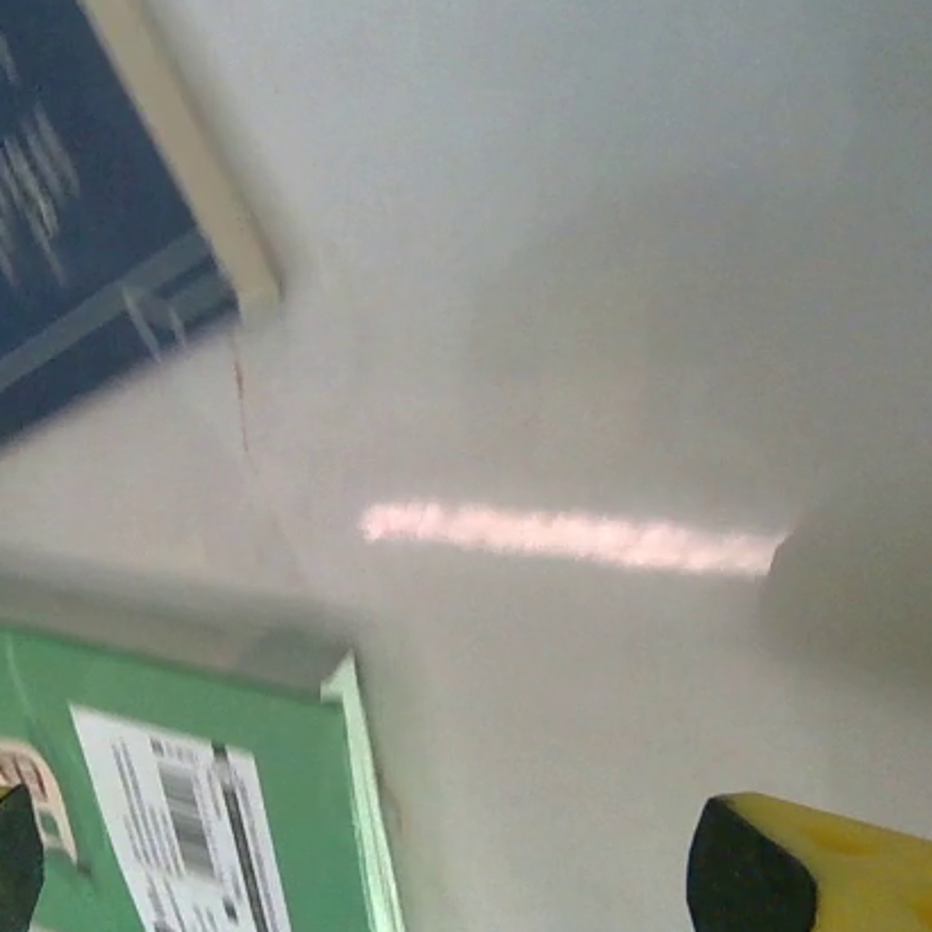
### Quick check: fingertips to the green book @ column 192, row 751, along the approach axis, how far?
4.9cm

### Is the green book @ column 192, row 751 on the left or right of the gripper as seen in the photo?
left

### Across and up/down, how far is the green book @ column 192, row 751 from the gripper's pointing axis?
2.9cm left and 3.3cm down

